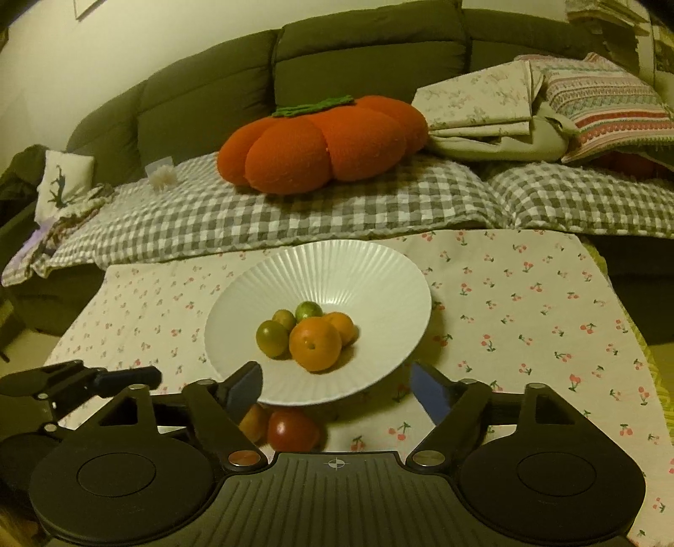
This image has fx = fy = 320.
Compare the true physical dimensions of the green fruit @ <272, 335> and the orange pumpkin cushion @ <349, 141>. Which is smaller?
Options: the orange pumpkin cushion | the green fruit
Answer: the green fruit
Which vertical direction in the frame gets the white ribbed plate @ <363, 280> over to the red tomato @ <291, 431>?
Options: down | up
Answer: down
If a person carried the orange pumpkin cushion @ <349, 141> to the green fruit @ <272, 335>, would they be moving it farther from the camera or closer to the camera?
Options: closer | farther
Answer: closer
